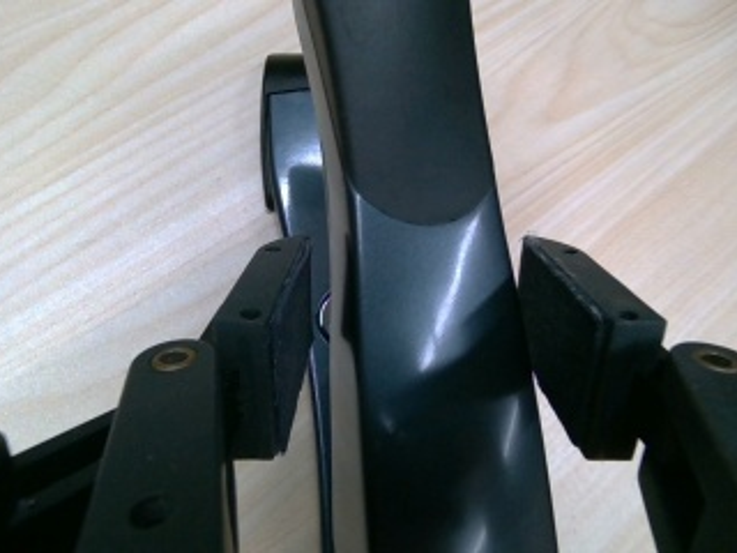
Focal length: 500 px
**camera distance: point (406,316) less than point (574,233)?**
yep

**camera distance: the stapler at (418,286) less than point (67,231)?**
yep

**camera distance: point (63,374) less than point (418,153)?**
nope

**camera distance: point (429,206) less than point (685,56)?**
yep

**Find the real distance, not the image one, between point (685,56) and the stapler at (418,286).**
23.1 centimeters

